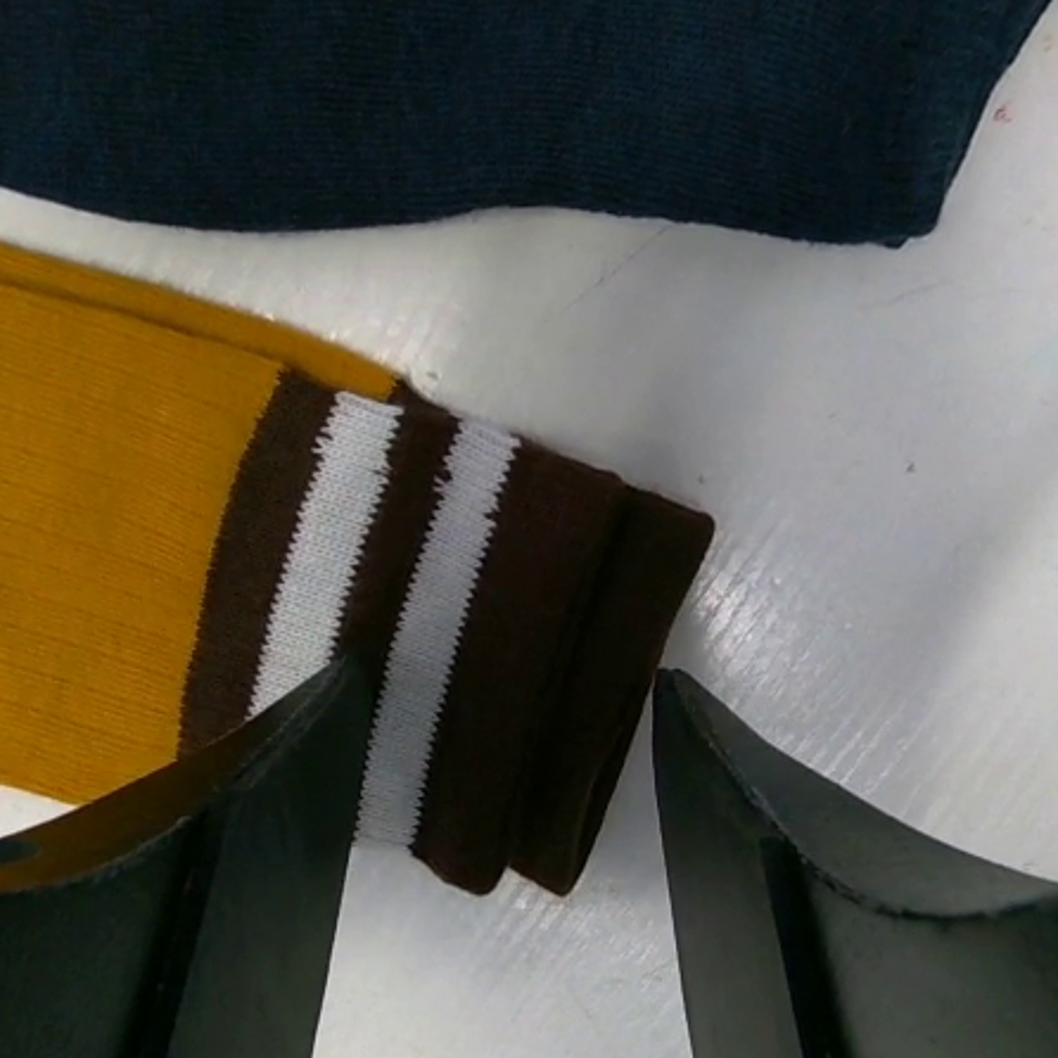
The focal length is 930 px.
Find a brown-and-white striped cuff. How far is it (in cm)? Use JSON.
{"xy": [504, 582], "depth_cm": 14.8}
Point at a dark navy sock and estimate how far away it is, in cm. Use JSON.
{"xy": [814, 119], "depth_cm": 13.3}
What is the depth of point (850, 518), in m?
0.155
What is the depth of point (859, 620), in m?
0.158
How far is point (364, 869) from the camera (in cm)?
16.6
